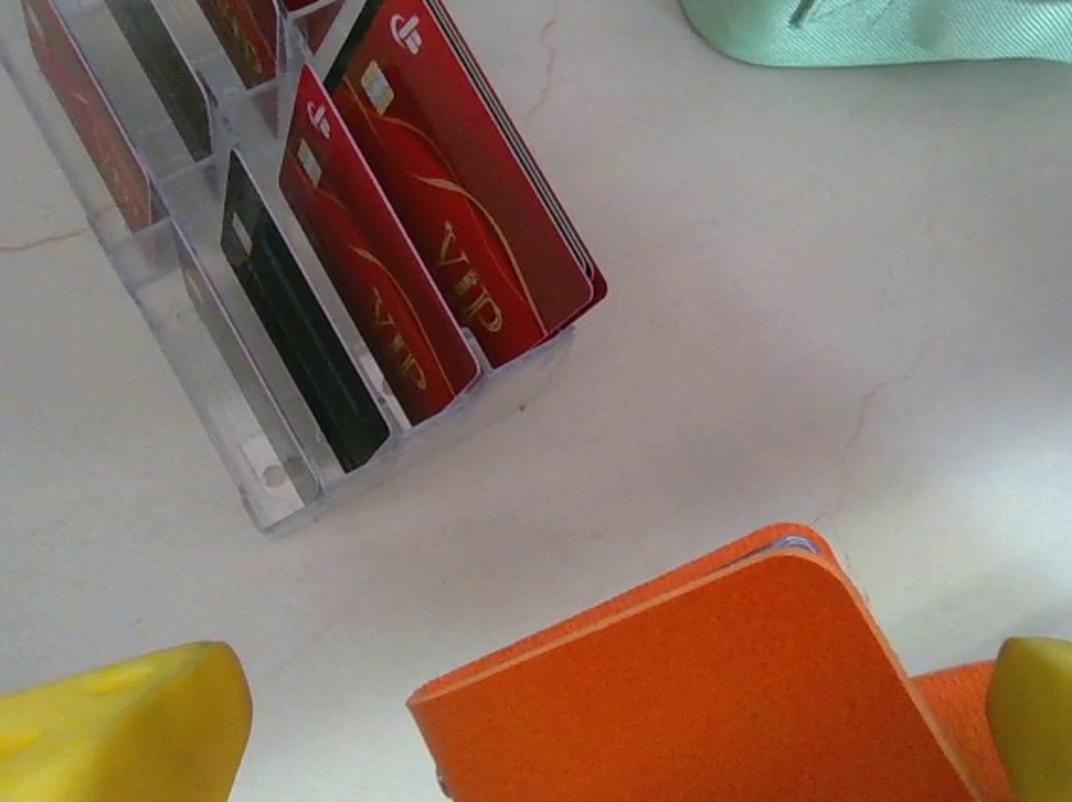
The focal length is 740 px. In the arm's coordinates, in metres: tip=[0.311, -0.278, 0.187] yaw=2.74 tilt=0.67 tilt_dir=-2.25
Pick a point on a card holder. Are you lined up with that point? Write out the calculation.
Card holder: pixel (735, 725)
Spot straight below the gripper: (614, 677)
Error right in the picture ≈ 0.016 m
Error up in the picture ≈ -0.006 m
Picture right, in the arm's axes = (cos(yaw), sin(yaw)) = (cos(2.74), sin(2.74)) = (-0.920, 0.391)
Picture up, in the arm's axes = (-sin(yaw), cos(yaw)) = (-0.391, -0.920)
Move = error right × picture right + error up × picture up = 0.016 × (-0.920, 0.391) + (-0.006) × (-0.391, -0.920) = (-0.012, 0.012) m
New position = tip + move = (0.311, -0.278) + (-0.012, 0.012) = (0.299, -0.266) m
Distance to move = √((-0.012)² + 0.012²) = 0.017 m
Lined up (within 0.02 m)? 0.017 < 0.02, so yes
